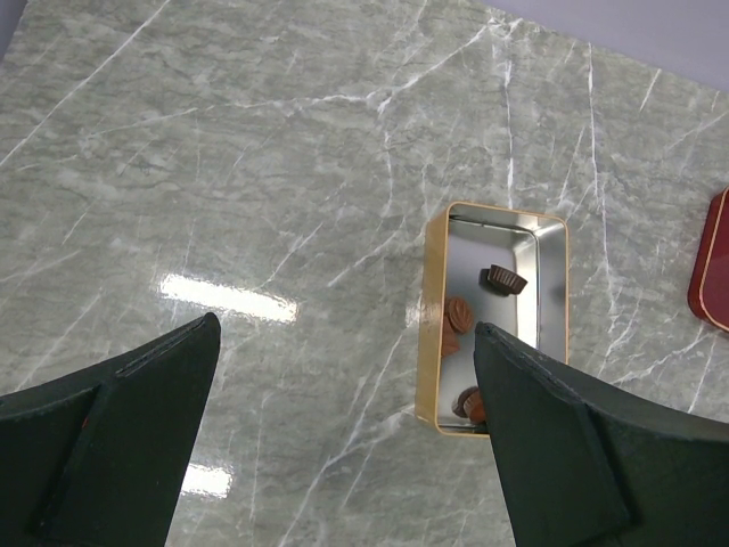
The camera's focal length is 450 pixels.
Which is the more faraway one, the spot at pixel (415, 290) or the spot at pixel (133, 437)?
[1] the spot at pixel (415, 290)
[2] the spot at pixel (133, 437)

1

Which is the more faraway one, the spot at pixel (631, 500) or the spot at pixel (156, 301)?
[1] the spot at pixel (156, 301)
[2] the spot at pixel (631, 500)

1

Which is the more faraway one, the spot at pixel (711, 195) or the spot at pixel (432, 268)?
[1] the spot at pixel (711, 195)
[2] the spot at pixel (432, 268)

1

